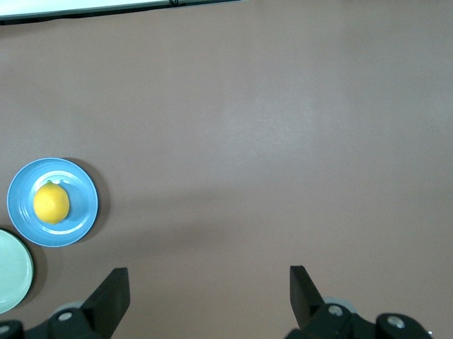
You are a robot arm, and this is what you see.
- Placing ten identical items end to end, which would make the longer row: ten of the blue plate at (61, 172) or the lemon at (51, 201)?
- the blue plate
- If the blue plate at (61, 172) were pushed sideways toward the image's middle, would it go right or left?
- right
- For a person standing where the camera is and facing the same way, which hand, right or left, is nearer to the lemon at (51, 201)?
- left
